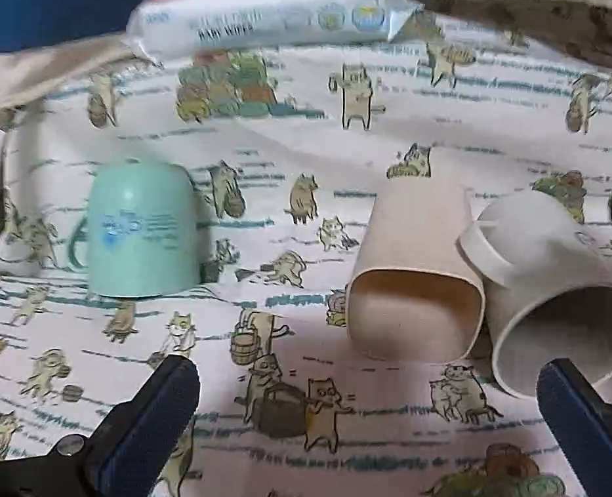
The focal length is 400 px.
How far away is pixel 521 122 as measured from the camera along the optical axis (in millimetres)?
282

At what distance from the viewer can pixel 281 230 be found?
33.8 centimetres

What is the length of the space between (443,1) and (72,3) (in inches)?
14.50

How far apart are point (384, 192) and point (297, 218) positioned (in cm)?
11.2

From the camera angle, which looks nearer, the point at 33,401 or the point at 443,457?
the point at 443,457

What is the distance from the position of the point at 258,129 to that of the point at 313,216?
0.297 ft

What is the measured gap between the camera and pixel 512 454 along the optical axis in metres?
0.158

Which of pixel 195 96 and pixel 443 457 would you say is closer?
pixel 443 457

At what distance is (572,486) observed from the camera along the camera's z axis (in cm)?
13.5

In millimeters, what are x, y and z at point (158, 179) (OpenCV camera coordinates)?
(-106, -48, 270)

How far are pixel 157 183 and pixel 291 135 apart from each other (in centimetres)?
10.6

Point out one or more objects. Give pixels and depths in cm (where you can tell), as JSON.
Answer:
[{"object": "beige cup", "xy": [413, 276]}, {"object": "white cup", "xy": [555, 289], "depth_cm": 14.5}, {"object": "cat-print cloth", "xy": [367, 494], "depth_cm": 15.4}, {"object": "mint cup", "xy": [142, 231], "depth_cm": 25.5}]

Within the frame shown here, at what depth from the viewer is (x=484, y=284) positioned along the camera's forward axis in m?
0.187

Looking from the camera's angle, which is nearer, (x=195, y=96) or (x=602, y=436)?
(x=602, y=436)

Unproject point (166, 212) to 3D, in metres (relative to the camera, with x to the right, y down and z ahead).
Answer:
(-0.097, -0.025, 0.267)

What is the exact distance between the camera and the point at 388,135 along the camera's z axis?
0.300 m

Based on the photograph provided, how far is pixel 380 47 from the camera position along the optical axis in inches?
10.41

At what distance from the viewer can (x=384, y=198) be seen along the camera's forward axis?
24.0cm
